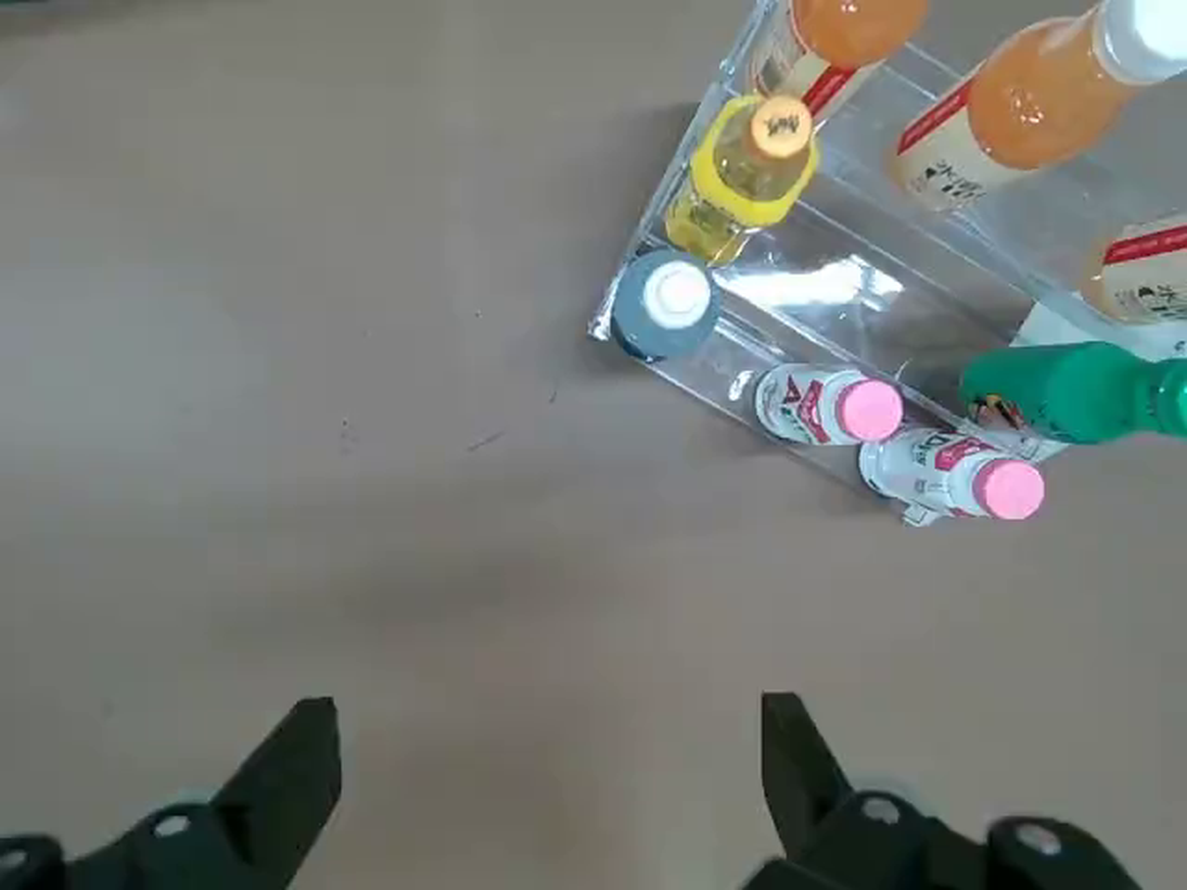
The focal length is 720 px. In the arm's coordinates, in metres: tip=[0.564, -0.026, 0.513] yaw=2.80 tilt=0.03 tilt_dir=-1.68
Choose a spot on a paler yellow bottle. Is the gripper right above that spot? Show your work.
Paler yellow bottle: at (752, 165)
Going straight down, the gripper lands at: (592, 461)
Offset right in the picture ≈ 0.083 m
Offset up in the picture ≈ 0.175 m
Picture right, in the arm's axes = (cos(yaw), sin(yaw)) = (cos(2.80), sin(2.80)) = (-0.942, 0.335)
Picture up, in the arm's axes = (-sin(yaw), cos(yaw)) = (-0.335, -0.942)
Move = offset right * picture right + offset up * picture up = 0.083 * (-0.942, 0.335) + 0.175 * (-0.335, -0.942) = (-0.137, -0.137) m
New position = tip + move = (0.564, -0.026) + (-0.137, -0.137) = (0.427, -0.163) m
Length of the move = sqrt((-0.137)^2 + (-0.137)^2) = 0.194 m
Lined up (within 0.02 m)? 0.194 >= 0.02, so no
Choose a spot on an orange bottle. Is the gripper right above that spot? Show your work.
Orange bottle: at (1045, 97)
Going straight down, the gripper lands at: (592, 461)
Offset right in the picture ≈ 0.201 m
Offset up in the picture ≈ 0.191 m
Picture right, in the arm's axes = (cos(yaw), sin(yaw)) = (cos(2.80), sin(2.80)) = (-0.942, 0.335)
Picture up, in the arm's axes = (-sin(yaw), cos(yaw)) = (-0.335, -0.942)
Move = offset right * picture right + offset up * picture up = 0.201 * (-0.942, 0.335) + 0.191 * (-0.335, -0.942) = (-0.253, -0.113) m
New position = tip + move = (0.564, -0.026) + (-0.253, -0.113) = (0.311, -0.139) m
Length of the move = sqrt((-0.253)^2 + (-0.113)^2) = 0.277 m
Lined up (within 0.02 m)? 0.277 >= 0.02, so no
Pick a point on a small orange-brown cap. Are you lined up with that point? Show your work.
Small orange-brown cap: at (781, 125)
Going straight down, the gripper lands at: (592, 461)
Offset right in the picture ≈ 0.093 m
Offset up in the picture ≈ 0.188 m
Picture right, in the arm's axes = (cos(yaw), sin(yaw)) = (cos(2.80), sin(2.80)) = (-0.942, 0.335)
Picture up, in the arm's axes = (-sin(yaw), cos(yaw)) = (-0.335, -0.942)
Move = offset right * picture right + offset up * picture up = 0.093 * (-0.942, 0.335) + 0.188 * (-0.335, -0.942) = (-0.151, -0.146) m
New position = tip + move = (0.564, -0.026) + (-0.151, -0.146) = (0.413, -0.172) m
Length of the move = sqrt((-0.151)^2 + (-0.146)^2) = 0.210 m
Lined up (within 0.02 m)? 0.210 >= 0.02, so no
